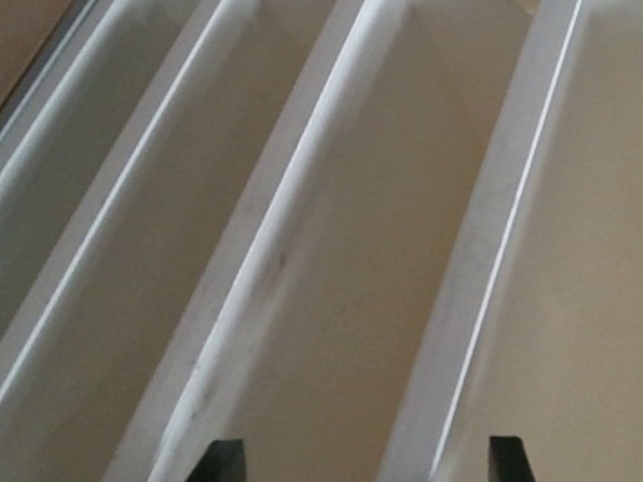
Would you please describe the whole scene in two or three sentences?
Several pale, whitish strips run diagonally across the view, with plain beige or tan areas between them. Two dark gripper tips show at the bottom edge, and a patch of brown is visible in the top left corner. No loose objects are plainly visible.
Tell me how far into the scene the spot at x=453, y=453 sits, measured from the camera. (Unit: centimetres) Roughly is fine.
I'd say 15cm.
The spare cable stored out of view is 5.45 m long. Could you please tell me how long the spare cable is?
The spare cable is 5.45 m long.
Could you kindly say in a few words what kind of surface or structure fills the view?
Pale diagonal strips with beige between
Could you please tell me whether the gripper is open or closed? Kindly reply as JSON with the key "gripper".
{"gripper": "open"}
